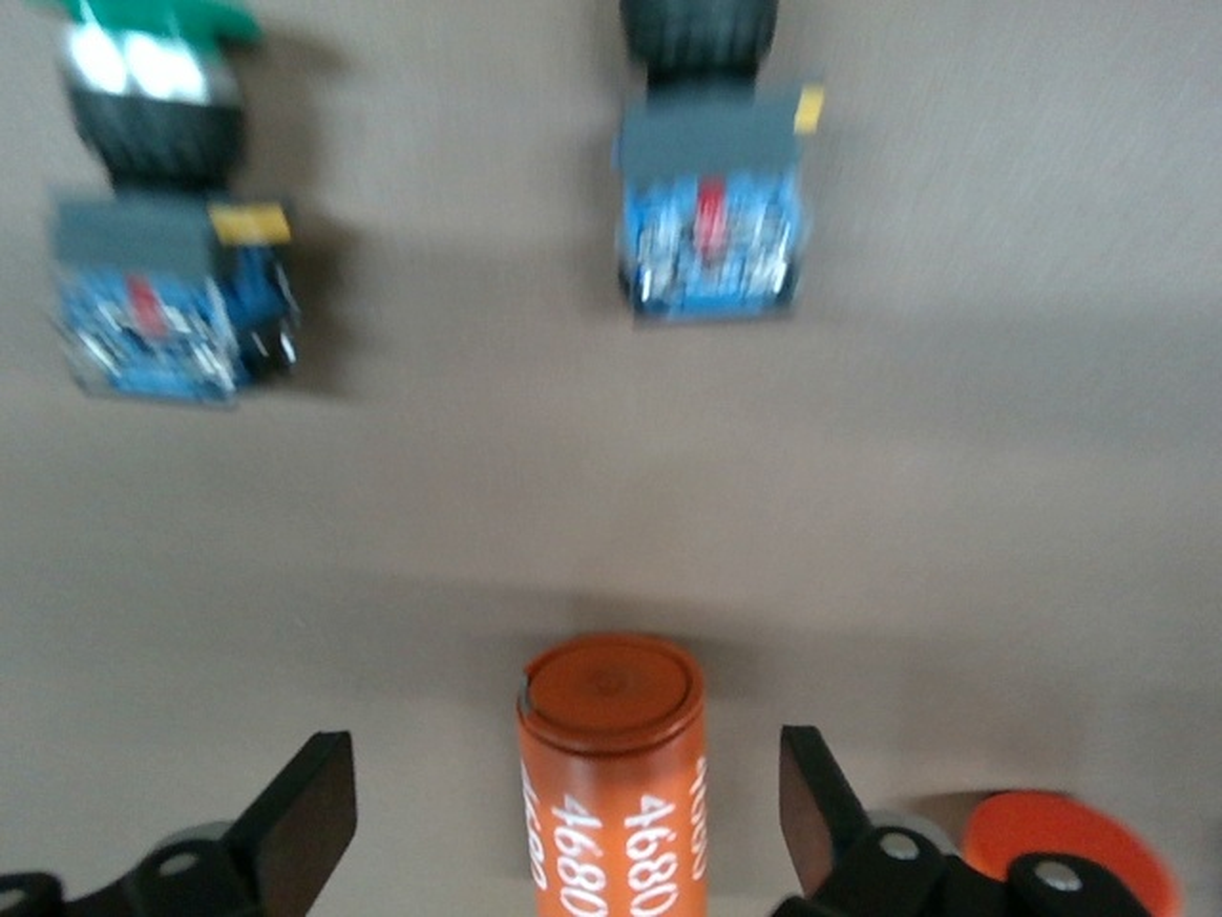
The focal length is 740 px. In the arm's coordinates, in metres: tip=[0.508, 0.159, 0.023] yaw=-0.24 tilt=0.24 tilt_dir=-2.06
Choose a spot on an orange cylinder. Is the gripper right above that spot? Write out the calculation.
Orange cylinder: pixel (613, 702)
Spot straight below the gripper: (570, 746)
Gap right in the image ≈ 0.009 m
Gap up in the image ≈ 0.008 m
Image right, in the arm's axes = (cos(yaw), sin(yaw)) = (cos(-0.24), sin(-0.24)) = (0.971, -0.238)
Image up, in the arm's axes = (-sin(yaw), cos(yaw)) = (0.238, 0.971)
Move = gap right × image right + gap up × image up = 0.009 × (0.971, -0.238) + 0.008 × (0.238, 0.971) = (0.011, 0.006) m
Goal = tip + move = (0.508, 0.159) + (0.011, 0.006) = (0.519, 0.165) m
Length of the move = √(0.011² + 0.006²) = 0.013 m
Lined up (within 0.02 m)? 0.013 < 0.02, so yes
